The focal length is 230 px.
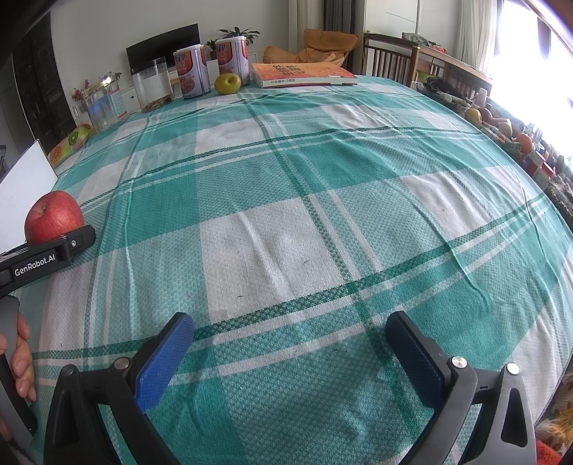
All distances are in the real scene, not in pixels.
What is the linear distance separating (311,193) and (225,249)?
77mm

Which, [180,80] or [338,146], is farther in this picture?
[180,80]

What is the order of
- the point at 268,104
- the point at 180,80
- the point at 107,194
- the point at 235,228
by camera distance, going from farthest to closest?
the point at 180,80 → the point at 268,104 → the point at 107,194 → the point at 235,228

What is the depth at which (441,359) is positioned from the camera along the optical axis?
2.36 inches

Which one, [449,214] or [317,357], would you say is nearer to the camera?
[317,357]

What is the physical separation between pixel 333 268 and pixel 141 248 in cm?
13.5

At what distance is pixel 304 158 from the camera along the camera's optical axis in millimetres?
205

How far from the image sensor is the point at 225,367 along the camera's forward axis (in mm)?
94

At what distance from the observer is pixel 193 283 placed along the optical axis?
0.409ft

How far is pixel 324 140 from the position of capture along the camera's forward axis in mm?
227

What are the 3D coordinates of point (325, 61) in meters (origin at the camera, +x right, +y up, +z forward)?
(0.290, 1.316, 1.353)

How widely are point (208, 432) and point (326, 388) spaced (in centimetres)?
6.2

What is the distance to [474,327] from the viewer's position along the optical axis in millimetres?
95

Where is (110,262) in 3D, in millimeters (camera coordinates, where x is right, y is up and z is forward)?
(-135, -21, 135)

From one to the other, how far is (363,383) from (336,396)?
1.5 centimetres

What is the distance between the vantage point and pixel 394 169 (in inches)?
7.63

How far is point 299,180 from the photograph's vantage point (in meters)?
0.182

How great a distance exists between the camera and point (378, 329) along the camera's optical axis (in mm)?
104

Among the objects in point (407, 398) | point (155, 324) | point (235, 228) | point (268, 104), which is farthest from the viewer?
point (268, 104)

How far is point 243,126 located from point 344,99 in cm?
19.0

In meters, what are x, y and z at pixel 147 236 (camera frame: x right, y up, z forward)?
(-0.105, -0.001, 0.150)

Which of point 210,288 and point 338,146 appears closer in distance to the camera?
point 210,288

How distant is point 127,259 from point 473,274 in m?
0.249
